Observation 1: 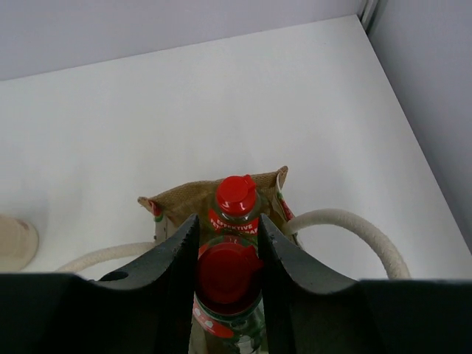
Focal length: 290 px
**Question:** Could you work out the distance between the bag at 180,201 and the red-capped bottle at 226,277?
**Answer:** 6.7 inches

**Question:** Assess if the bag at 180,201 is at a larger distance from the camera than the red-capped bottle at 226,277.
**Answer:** yes

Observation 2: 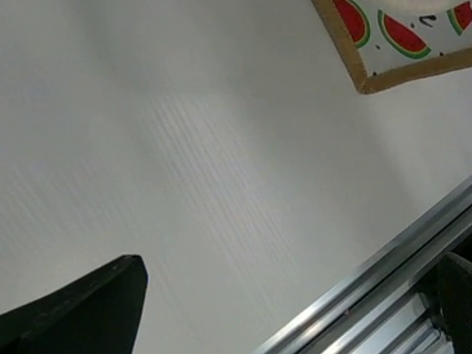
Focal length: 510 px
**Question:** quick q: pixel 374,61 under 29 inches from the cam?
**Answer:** yes

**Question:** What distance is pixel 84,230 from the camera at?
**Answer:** 13.0 inches

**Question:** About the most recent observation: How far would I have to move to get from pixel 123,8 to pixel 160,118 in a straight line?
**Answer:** 2.9 inches

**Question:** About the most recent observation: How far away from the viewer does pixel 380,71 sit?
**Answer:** 15.2 inches

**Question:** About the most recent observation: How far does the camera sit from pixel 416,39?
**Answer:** 13.2 inches

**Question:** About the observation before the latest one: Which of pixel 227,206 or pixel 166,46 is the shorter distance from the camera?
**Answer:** pixel 227,206

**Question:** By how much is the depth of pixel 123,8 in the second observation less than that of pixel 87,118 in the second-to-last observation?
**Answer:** 6.0 inches

